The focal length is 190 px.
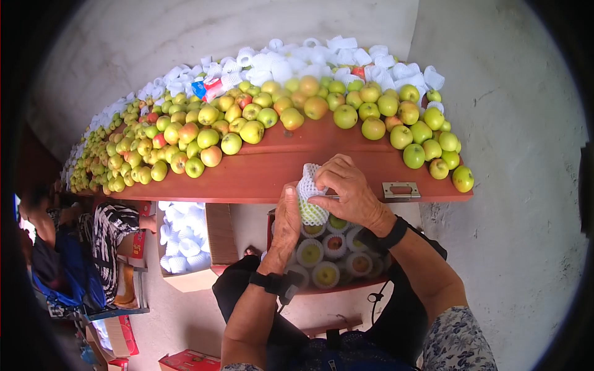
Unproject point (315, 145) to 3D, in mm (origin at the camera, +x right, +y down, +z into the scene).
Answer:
(29, -125, 524)

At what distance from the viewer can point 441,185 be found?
0.43 metres

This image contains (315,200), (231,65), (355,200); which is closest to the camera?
(355,200)

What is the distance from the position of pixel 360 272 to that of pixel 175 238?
68.5cm

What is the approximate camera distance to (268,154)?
513 millimetres

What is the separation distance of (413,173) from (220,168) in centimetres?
54.0

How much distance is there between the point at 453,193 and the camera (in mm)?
424

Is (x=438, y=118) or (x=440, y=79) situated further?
(x=440, y=79)

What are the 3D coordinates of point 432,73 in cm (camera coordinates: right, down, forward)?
(48.6, -44.8, 50.0)

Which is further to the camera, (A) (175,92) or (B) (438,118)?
(A) (175,92)

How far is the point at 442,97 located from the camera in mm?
524

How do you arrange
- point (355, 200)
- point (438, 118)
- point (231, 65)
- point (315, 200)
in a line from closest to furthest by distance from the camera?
point (355, 200) < point (315, 200) < point (438, 118) < point (231, 65)

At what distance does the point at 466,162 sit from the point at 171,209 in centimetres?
112.5

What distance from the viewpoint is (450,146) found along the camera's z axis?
387 mm

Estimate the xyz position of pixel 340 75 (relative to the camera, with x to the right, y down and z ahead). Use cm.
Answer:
(12.5, -40.7, 57.7)

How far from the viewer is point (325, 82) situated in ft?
1.83

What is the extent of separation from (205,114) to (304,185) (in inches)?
16.06

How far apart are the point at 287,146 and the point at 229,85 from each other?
0.35m

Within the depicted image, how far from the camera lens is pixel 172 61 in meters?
0.70

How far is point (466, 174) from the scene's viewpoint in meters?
0.38

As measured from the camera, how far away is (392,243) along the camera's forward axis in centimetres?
29.3

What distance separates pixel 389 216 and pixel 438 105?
0.51 m
